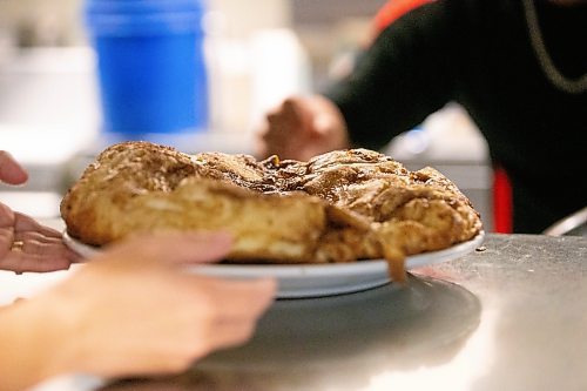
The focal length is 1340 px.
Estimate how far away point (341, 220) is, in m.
0.912
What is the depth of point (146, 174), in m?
0.961
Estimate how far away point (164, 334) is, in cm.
77.8
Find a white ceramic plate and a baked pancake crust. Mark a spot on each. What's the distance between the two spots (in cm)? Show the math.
White ceramic plate: pixel (317, 274), depth ≈ 88.7 cm
Baked pancake crust: pixel (272, 202), depth ≈ 89.3 cm
Offset in the image plane ≈ 5.6 cm
Depth offset = 89.3 − 88.7 = 0.6 cm
Total distance = √(offset in the image plane² + depth offset²) = √(5.6² + 0.6²) = 5.6 cm
